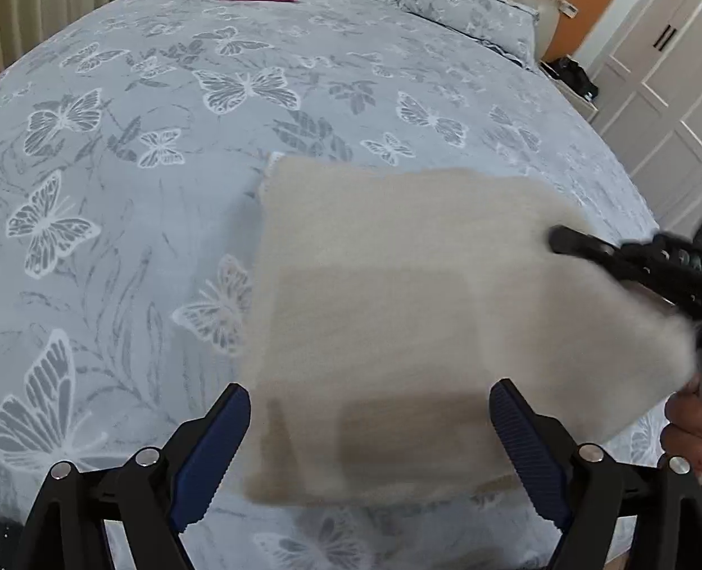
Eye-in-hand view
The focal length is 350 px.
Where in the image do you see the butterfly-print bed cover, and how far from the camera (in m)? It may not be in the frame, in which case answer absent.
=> (87, 204), 0.24m
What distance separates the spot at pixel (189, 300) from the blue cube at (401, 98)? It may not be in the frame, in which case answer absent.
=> absent
